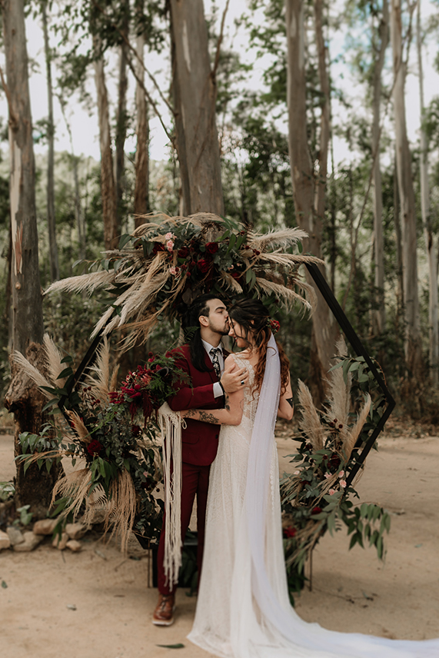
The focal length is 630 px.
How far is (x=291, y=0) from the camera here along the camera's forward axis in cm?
871

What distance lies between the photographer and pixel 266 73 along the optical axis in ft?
42.7

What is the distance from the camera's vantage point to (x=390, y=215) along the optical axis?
682 inches

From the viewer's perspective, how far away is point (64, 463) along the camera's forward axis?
572 centimetres

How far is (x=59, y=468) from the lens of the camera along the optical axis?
15.1 feet

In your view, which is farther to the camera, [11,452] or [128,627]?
[11,452]

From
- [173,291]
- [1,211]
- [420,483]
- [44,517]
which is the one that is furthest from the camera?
[1,211]

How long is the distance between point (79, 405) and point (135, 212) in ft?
18.8

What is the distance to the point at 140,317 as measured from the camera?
12.0 ft

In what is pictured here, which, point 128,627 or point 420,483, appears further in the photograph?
point 420,483

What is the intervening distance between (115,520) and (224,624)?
0.86 m

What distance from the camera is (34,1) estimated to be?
36.0 ft

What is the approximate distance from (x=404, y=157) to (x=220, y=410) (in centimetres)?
1101

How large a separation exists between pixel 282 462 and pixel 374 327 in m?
6.20

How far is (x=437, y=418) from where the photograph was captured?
9.07 meters

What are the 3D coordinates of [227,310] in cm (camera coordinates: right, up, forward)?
(5, 10, 335)

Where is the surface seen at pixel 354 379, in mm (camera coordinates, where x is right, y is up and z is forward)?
(768, -286, 3554)

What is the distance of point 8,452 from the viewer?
6256 millimetres

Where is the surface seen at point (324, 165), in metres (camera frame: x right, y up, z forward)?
(1.51, 2.36, 9.03)

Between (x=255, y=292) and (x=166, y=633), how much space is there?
6.23 feet

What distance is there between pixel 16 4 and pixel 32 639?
19.3 feet

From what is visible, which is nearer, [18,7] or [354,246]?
[18,7]

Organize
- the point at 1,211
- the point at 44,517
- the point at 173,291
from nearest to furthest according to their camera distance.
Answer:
the point at 173,291, the point at 44,517, the point at 1,211
